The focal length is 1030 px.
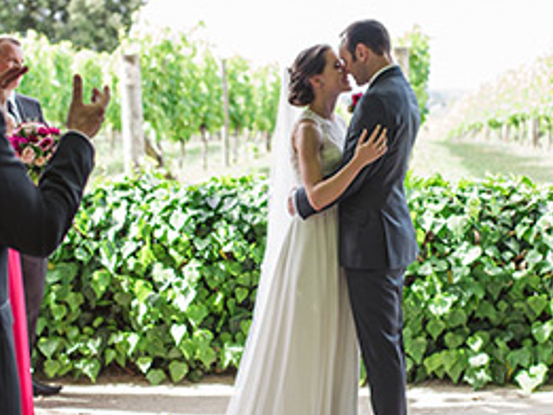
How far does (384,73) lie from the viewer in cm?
456

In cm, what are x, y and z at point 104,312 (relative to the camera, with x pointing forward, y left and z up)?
(668, 109, -67)

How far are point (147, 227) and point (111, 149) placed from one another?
20.5 m

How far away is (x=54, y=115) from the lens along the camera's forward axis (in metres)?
21.4

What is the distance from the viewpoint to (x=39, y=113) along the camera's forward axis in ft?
20.7

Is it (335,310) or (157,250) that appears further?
(157,250)

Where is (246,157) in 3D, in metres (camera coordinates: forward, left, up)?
(26.76, 0.76, 1.30)

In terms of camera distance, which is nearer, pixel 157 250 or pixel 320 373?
pixel 320 373

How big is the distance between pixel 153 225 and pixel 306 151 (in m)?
2.15

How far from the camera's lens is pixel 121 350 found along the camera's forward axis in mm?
6527

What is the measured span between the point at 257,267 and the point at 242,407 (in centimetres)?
166

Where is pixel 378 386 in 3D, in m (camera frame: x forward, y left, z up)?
(4.66, -0.46, -0.81)

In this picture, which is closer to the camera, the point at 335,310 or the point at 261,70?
the point at 335,310

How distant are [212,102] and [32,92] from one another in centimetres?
383

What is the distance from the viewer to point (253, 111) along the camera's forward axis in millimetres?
22641

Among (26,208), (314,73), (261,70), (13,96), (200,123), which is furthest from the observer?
(261,70)

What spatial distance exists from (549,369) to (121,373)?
8.92ft

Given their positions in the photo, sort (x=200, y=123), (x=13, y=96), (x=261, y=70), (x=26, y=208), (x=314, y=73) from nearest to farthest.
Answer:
(x=26, y=208) → (x=314, y=73) → (x=13, y=96) → (x=200, y=123) → (x=261, y=70)

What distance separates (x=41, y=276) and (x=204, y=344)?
42.5 inches

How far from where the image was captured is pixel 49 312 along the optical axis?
652 centimetres

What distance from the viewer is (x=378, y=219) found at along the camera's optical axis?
4.57 m

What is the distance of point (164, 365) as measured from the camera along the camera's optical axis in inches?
261

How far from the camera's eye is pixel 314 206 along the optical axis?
4524 mm
